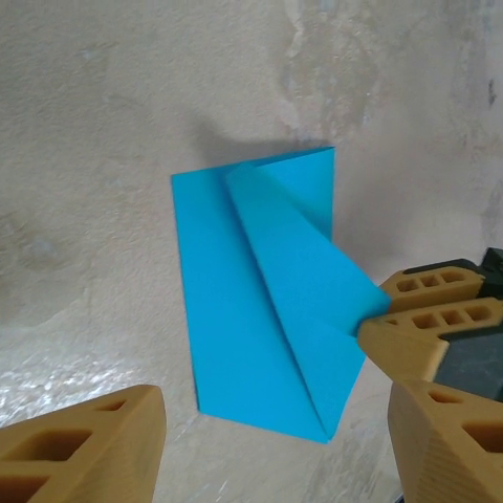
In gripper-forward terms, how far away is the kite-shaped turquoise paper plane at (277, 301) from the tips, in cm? 7.9
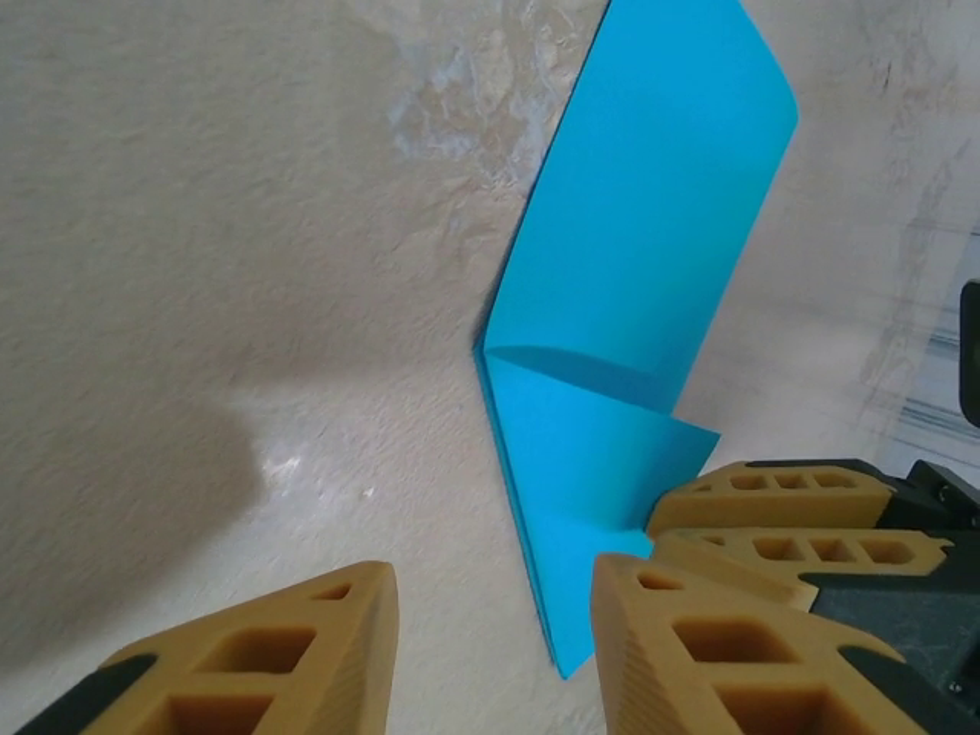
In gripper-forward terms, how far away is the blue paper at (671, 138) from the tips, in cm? 9.0
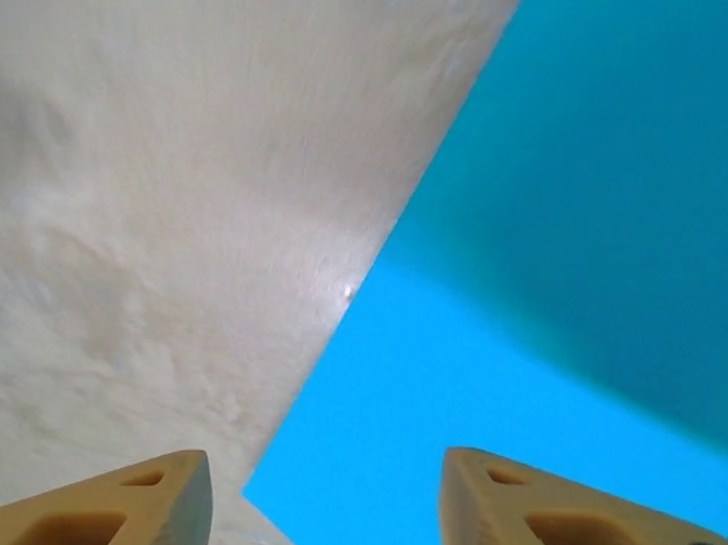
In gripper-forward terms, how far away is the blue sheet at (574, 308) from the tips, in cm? 2.6
